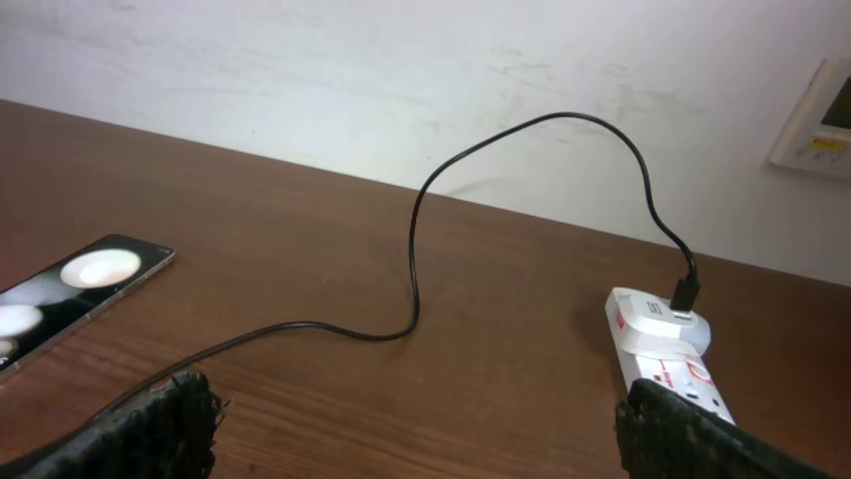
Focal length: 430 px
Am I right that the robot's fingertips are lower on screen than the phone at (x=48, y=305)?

Yes.

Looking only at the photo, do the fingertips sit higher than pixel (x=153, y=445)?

Yes.

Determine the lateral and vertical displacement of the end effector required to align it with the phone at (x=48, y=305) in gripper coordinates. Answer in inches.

Left 11.0 inches; down 4.2 inches.

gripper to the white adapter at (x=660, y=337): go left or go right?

Right.

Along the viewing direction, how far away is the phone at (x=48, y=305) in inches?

Approx. 12.6 inches.

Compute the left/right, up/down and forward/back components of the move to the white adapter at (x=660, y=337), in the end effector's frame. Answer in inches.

Right 7.3 inches; down 5.5 inches; forward 8.0 inches.

